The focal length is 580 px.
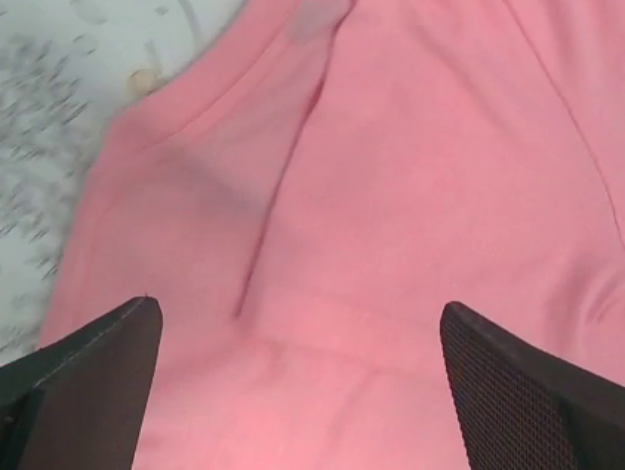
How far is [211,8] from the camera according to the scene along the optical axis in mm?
207

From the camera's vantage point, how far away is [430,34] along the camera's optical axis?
0.762 feet

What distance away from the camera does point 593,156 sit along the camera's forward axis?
26.5 cm

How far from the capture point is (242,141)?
218 mm

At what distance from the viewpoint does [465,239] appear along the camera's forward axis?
253mm

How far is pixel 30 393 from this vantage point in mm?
84

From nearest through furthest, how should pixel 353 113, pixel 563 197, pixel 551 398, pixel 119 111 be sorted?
pixel 551 398 < pixel 119 111 < pixel 353 113 < pixel 563 197

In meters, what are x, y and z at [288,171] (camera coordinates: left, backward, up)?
(0.009, -0.225, 0.025)

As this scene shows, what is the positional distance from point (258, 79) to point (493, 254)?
0.419 feet

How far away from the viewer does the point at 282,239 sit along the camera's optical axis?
0.747 feet

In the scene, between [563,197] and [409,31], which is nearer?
[409,31]

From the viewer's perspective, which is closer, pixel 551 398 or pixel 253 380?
pixel 551 398

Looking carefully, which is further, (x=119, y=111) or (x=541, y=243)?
(x=541, y=243)

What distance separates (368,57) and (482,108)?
0.06 m

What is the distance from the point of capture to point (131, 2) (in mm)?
199

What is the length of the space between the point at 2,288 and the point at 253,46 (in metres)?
0.12

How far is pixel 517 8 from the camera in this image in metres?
0.24

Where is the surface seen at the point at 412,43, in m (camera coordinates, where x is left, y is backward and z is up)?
(-0.039, -0.231, 0.075)

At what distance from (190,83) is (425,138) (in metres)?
0.10

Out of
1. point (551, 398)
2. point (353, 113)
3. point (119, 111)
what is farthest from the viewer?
point (353, 113)

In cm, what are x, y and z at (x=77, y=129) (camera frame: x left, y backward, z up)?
(8.2, -20.1, 3.7)

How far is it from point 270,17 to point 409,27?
56 millimetres

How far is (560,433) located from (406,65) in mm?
179
